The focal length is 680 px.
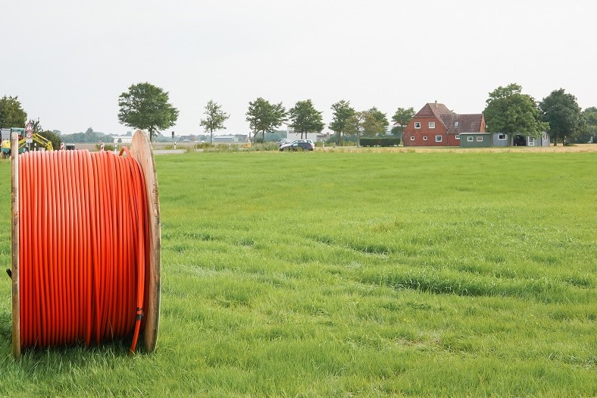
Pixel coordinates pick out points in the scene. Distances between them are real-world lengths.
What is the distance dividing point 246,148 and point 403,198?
47422 mm

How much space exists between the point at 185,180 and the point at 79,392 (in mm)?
21667

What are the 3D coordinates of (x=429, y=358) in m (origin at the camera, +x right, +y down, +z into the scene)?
(1.15, 1.40, 5.88)

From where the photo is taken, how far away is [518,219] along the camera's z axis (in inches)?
567

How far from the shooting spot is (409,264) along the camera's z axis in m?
10.1

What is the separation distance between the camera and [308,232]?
1303 centimetres

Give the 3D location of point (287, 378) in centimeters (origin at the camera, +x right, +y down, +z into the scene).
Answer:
(-8, 143, 542)

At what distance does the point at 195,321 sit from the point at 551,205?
40.7ft

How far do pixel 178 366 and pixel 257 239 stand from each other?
6.61 metres

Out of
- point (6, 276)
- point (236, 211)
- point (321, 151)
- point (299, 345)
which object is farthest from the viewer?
point (321, 151)

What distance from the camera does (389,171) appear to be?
31.2 meters

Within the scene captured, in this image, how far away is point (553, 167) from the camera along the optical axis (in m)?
33.6

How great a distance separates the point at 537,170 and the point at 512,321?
25.4 metres

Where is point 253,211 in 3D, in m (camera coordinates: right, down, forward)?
(-1.14, 0.31, 17.44)

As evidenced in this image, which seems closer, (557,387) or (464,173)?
(557,387)

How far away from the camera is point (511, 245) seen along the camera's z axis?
36.8ft

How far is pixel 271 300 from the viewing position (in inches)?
313

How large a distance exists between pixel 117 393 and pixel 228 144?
235 feet

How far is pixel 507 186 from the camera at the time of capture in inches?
900

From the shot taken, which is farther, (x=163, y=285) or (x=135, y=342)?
(x=163, y=285)

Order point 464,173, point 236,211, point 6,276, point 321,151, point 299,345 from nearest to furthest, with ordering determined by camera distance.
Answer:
point 299,345 < point 6,276 < point 236,211 < point 464,173 < point 321,151

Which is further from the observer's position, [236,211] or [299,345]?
[236,211]

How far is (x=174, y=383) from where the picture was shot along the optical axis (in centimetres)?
535
